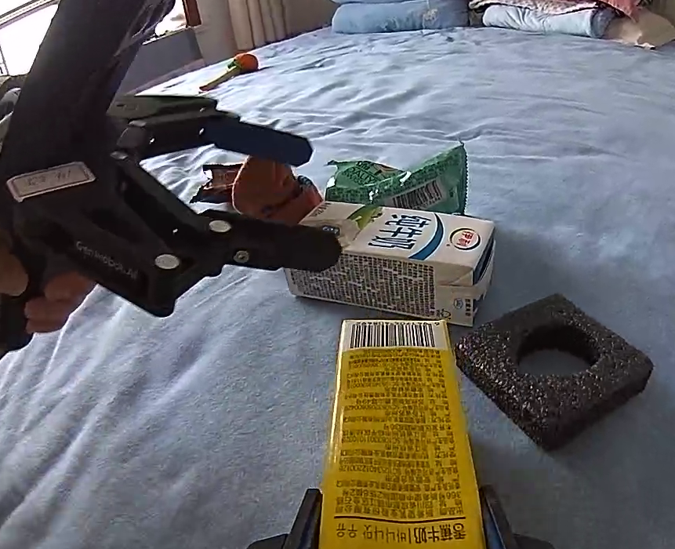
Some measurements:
Looking through the camera, point <571, 172> is about 38 centimeters away.
The image puts point <167, 344> at a depth of 28 centimeters.
The range from the camera to point <394, 471> is 11 centimeters.
